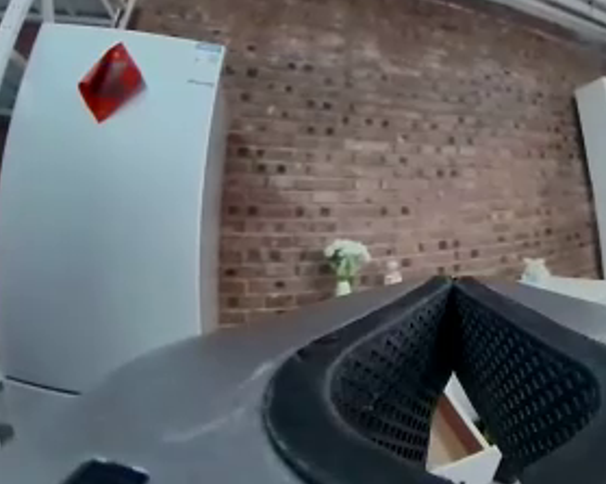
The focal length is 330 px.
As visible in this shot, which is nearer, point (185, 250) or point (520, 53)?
point (185, 250)

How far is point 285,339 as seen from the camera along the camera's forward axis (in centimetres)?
8.8

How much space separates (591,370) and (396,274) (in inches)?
54.09

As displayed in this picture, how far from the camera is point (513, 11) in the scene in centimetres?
146.3

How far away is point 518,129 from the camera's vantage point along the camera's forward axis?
58.96 inches

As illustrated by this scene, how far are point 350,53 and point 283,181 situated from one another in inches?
27.00

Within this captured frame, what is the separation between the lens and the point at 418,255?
1472 millimetres

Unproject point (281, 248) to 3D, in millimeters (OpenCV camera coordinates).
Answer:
(-85, 26, 1415)

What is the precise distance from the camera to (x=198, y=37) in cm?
133.6

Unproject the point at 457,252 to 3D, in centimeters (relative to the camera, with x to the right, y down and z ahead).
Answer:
(70.7, 8.4, 148.9)

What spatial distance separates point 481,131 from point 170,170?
1.452 metres

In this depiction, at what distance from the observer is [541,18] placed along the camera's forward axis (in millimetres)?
1490

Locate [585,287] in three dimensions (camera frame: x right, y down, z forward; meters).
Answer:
(1.121, 0.292, 1.095)

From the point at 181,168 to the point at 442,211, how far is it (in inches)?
45.22

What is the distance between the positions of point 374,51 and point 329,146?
0.550 metres

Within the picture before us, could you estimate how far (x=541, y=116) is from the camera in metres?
1.510

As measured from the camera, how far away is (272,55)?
1.370m

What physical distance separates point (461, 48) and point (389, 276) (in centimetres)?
129.2

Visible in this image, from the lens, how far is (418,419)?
3.89 inches

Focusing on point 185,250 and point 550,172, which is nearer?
point 185,250
